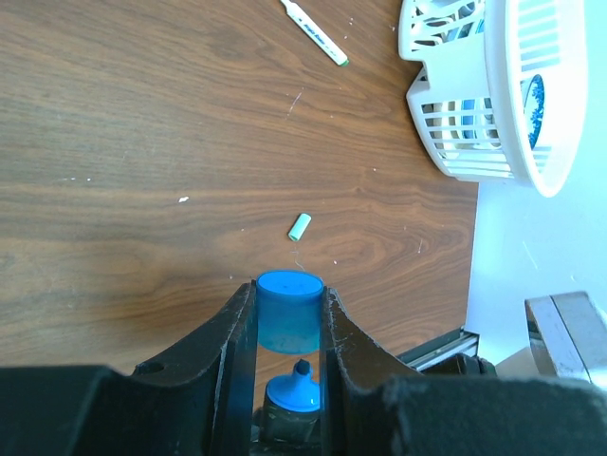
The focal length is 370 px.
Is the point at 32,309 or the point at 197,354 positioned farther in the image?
the point at 32,309

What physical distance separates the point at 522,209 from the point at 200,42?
0.710 metres

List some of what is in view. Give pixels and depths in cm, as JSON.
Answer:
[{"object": "bench", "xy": [114, 143], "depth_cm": 27.2}, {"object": "blue cap", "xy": [289, 309], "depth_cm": 13.6}, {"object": "green cap", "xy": [300, 227], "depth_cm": 40.5}]

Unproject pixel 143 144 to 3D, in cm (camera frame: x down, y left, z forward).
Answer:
(-6.7, 13.0, 28.7)

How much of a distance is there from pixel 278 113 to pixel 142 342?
0.813 ft

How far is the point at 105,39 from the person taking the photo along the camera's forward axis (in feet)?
0.859

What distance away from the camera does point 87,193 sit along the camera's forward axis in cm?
26.3

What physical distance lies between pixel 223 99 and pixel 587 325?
1.011ft

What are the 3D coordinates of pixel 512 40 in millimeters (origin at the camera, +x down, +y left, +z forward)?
(-200, -214, 385)

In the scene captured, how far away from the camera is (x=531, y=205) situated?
751 mm

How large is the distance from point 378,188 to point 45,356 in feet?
1.337

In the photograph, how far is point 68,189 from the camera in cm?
25.5

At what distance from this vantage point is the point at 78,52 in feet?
0.823

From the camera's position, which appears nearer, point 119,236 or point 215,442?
point 215,442

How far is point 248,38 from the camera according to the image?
345mm

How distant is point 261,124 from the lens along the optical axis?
0.364m

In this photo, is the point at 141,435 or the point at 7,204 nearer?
the point at 141,435

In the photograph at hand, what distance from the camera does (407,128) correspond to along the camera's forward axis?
549mm
